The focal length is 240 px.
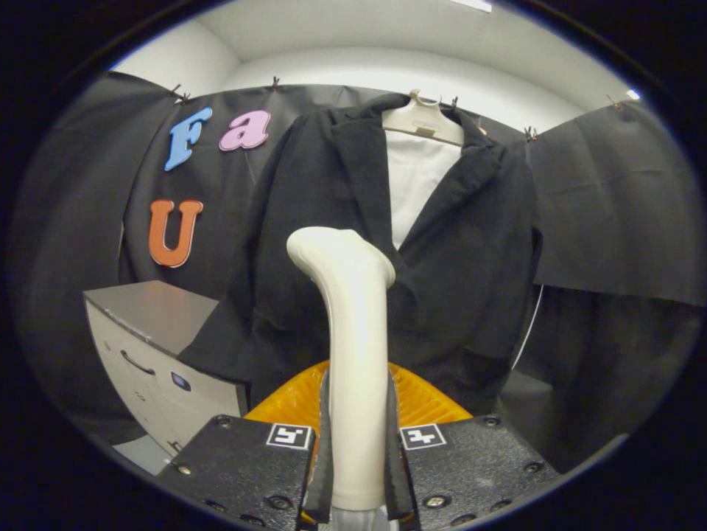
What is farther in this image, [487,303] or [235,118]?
[235,118]

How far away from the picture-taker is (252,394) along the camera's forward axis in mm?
227

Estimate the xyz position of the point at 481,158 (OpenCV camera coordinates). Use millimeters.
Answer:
(173, -170, 258)

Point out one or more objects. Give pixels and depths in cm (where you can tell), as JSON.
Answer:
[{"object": "jacket", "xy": [317, 187], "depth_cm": 27.6}, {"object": "garment steamer", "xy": [350, 346], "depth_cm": 10.5}, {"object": "grey cabinet", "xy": [149, 354]}, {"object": "hanger", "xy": [422, 122]}]

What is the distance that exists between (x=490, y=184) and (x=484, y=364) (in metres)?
0.27

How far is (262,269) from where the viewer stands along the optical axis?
27.0 cm

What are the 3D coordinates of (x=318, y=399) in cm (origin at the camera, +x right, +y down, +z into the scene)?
(-1.7, 7.1, 9.2)

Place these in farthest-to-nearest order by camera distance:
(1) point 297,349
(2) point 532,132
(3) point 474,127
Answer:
(2) point 532,132
(3) point 474,127
(1) point 297,349

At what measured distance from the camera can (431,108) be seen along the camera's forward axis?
0.29 metres

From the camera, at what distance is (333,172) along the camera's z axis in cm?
27.5

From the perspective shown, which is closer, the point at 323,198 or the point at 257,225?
the point at 323,198

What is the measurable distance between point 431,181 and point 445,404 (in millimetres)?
277

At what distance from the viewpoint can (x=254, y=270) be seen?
1.049ft

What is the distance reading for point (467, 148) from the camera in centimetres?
26.3

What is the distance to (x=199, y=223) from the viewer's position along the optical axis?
28.24 inches

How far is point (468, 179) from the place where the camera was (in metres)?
0.25

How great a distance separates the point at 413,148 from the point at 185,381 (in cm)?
53.9

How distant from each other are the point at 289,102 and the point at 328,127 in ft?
2.21
